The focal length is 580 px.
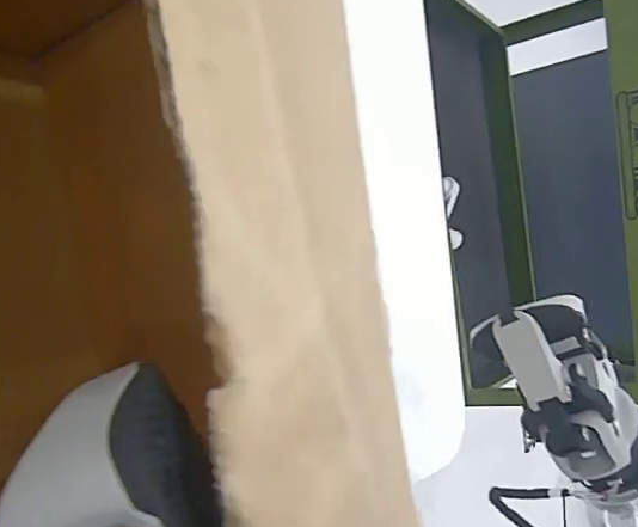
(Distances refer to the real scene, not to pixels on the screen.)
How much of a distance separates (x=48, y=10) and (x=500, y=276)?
999 mm

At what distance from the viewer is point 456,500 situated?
73.47 inches

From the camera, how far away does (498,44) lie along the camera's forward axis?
1.159 metres

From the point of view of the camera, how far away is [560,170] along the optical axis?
1.352 meters

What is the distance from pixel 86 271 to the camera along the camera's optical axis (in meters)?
0.300

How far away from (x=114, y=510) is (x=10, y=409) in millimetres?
204

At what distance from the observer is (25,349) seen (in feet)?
0.908

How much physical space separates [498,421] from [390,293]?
1.902 metres

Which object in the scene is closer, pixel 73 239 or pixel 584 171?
pixel 73 239

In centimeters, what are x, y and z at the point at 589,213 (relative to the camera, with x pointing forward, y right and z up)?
(128.2, 62.2, 13.1)

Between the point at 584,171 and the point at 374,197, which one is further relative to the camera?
the point at 584,171

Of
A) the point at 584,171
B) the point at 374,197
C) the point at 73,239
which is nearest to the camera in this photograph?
the point at 73,239

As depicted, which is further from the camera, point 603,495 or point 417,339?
point 417,339

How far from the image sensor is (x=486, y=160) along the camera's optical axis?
3.789 ft

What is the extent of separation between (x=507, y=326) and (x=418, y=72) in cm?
37.4

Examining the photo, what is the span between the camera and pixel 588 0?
3.213 feet

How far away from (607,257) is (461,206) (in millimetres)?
446

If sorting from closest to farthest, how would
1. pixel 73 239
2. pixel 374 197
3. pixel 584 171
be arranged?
pixel 73 239 → pixel 374 197 → pixel 584 171

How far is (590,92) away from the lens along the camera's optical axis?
4.424 ft

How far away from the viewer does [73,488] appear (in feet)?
0.304

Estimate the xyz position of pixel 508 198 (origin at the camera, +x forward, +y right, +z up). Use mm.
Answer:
(1172, 384, 140)

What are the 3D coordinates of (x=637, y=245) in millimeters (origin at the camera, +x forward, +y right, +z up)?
(694, 409, 33)

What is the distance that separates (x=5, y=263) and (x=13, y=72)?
0.272 feet
